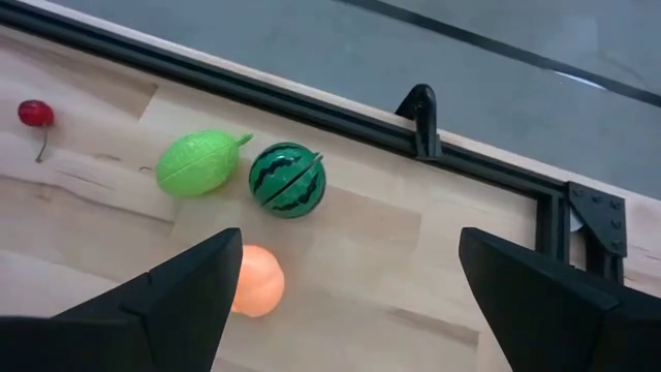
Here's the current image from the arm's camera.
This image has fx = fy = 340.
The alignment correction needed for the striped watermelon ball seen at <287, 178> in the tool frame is 4.1 cm left and 2.7 cm down.
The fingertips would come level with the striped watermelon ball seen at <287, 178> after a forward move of 14.0 cm.
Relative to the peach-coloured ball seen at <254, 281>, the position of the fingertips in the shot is higher.
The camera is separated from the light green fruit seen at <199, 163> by 26.1 cm.
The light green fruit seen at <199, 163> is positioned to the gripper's left.
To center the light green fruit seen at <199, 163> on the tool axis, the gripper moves 11.1 cm left and 2.1 cm down.
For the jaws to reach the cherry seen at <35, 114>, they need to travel 25.6 cm left, 1.3 cm up and 18.6 cm forward.
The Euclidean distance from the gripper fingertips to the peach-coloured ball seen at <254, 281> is 15.5 cm.
